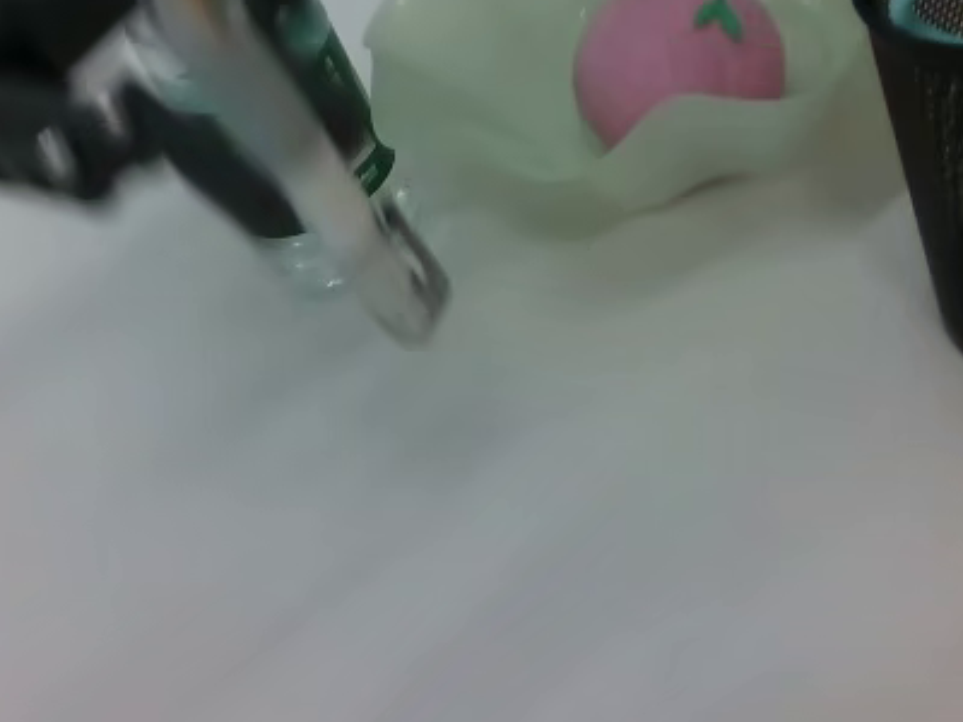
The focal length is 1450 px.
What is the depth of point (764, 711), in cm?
31.8
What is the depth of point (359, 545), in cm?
40.3
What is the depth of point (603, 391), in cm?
41.3
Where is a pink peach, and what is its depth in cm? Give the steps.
Pixel: (677, 63)
Endpoints: (575, 76), (772, 19)
Size in pixels = sqrt((772 - 575)**2 + (76 - 19)**2) = 205 px
Actual size ~ 6.3 cm
Depth = focal length * actual size / size in pixels = 1450 * 6.3 / 205 = 44.6 cm
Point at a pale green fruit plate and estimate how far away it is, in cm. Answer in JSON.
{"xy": [497, 20], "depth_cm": 54.2}
